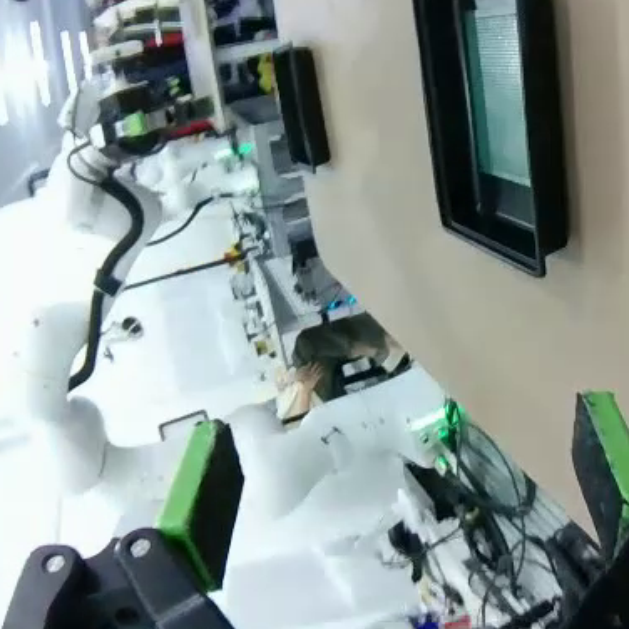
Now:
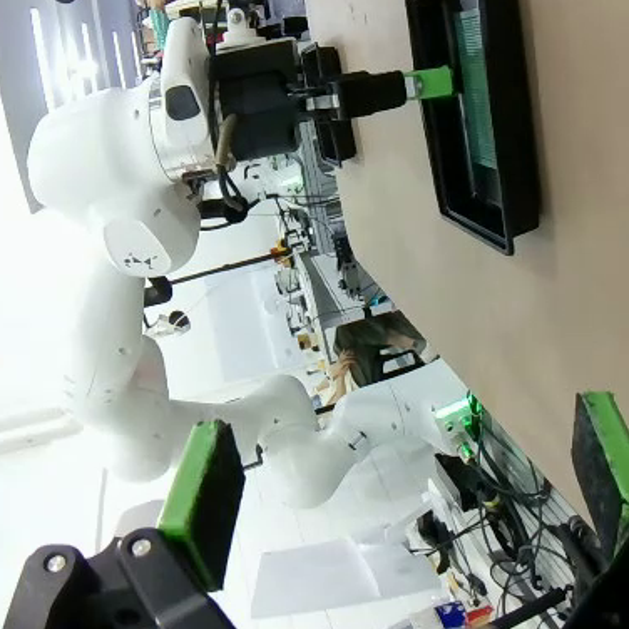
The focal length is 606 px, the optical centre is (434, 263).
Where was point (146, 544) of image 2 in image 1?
on the gripper
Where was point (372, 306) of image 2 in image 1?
[328, 311]
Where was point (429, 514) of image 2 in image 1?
[399, 525]
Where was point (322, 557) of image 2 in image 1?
[293, 572]
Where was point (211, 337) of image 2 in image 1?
[165, 343]
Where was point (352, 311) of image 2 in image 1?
[308, 317]
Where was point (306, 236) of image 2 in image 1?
[262, 240]
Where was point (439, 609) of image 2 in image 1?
[413, 620]
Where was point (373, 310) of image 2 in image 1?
[330, 315]
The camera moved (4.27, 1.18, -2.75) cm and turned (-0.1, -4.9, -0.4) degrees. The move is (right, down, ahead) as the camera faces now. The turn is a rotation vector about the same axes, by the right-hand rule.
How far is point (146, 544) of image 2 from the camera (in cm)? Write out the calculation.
In image 1: it moves with the camera, so can't triangulate
Depth by eye ≈ 9.1 cm
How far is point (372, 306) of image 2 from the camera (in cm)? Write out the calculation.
In image 1: (328, 311)
Lens distortion: small
With the camera's turn undone = (328, 311) rotated by (0.1, 4.9, 0.4) degrees = (380, 309)
Parallax in x = 380 − 372 = 8 px, too small to triangulate
Depth by eye ≈ 296.8 cm
